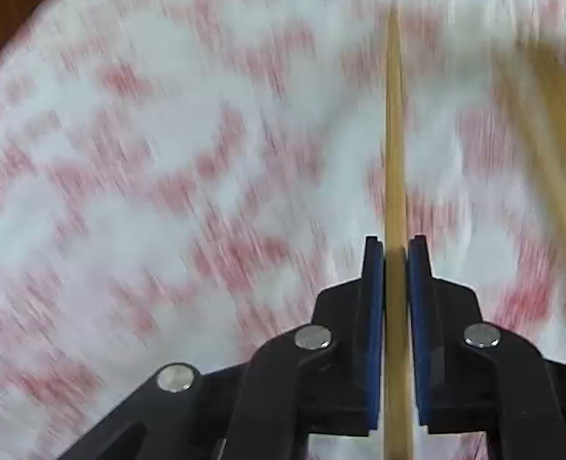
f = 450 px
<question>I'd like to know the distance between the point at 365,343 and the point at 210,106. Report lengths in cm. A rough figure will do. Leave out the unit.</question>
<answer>17</answer>
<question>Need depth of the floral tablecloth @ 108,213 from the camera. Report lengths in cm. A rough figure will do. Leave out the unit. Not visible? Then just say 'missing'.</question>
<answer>20</answer>
